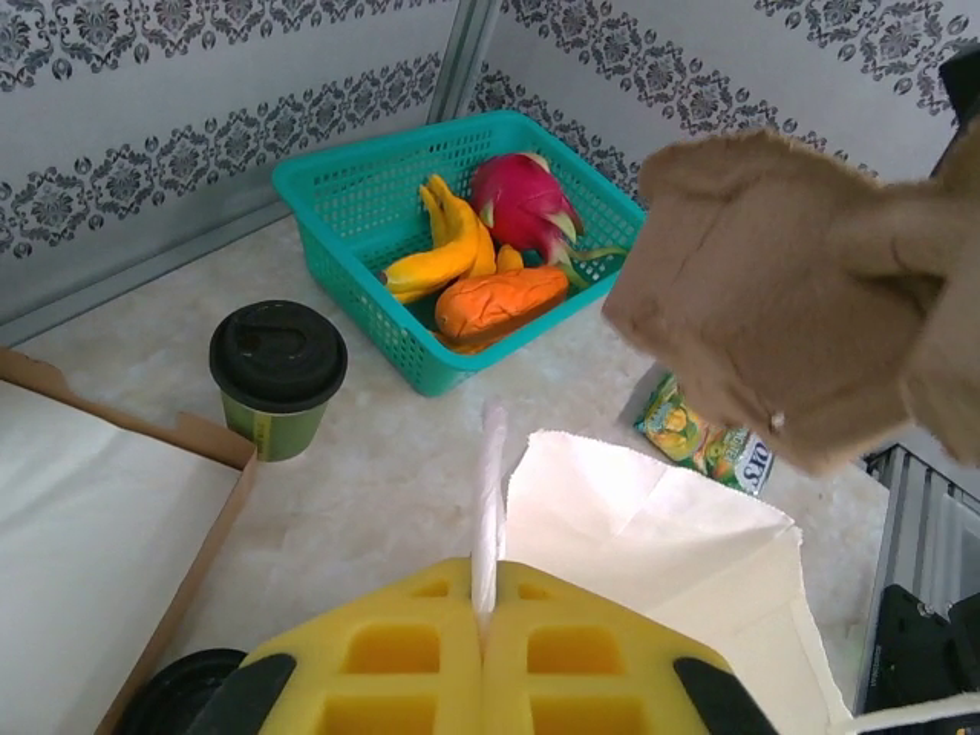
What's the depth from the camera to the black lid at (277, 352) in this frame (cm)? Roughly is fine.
39 cm

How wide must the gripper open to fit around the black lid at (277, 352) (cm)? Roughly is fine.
9 cm

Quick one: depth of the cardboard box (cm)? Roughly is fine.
43 cm

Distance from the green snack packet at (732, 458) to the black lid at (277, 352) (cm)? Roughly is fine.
45 cm

